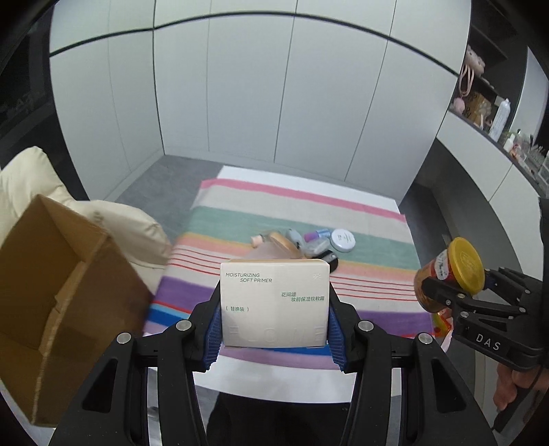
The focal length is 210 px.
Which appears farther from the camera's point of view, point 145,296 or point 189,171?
point 189,171

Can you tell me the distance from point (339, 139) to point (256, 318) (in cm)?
119.5

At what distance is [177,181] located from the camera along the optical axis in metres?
1.234

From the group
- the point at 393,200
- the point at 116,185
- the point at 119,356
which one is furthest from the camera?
the point at 116,185

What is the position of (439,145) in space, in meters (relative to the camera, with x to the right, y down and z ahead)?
(1.442, -0.751, 1.281)

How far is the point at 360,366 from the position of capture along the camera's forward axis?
0.060m

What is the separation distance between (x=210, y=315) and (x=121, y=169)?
1418mm

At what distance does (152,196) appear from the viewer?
44.42 inches

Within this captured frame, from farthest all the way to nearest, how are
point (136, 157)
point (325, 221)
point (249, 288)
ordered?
1. point (136, 157)
2. point (325, 221)
3. point (249, 288)

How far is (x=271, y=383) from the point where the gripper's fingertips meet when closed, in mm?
226

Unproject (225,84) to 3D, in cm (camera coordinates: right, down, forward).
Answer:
(-27.1, -84.3, 97.1)

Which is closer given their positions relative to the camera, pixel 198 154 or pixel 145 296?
pixel 145 296

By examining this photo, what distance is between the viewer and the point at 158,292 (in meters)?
0.325

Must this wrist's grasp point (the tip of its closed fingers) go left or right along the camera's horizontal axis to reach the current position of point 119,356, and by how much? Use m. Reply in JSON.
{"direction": "left", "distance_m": 0.053}

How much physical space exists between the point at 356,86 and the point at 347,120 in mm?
209

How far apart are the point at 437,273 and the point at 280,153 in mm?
1224

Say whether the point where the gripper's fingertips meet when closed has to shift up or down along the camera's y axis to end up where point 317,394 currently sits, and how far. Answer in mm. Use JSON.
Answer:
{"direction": "down", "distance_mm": 212}

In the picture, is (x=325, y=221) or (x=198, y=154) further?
(x=198, y=154)

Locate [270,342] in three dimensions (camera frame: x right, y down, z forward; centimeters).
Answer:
(-0.1, 5.2, 9.0)

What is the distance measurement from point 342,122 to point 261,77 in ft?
1.660

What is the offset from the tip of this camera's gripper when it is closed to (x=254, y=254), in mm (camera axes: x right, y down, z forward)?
(-34, 6, 261)

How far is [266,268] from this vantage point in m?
0.094

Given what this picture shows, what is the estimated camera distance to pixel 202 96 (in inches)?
41.08

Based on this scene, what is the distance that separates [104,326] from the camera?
0.191 meters

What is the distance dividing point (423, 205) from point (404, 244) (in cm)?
131.6

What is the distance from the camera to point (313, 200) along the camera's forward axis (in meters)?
0.526

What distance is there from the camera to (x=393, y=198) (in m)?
1.240
